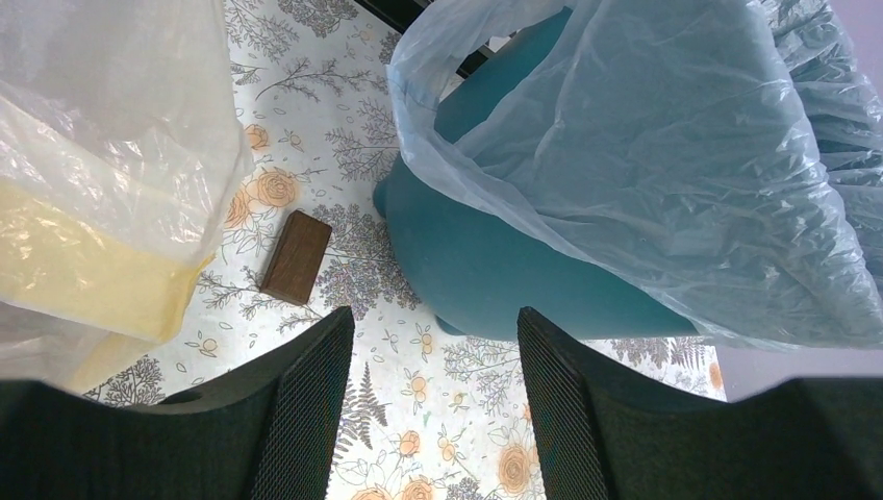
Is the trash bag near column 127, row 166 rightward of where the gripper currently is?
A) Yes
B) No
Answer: B)
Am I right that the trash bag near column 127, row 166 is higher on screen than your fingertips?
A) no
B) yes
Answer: B)
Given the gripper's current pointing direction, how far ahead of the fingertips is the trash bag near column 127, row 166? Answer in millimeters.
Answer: 16 mm
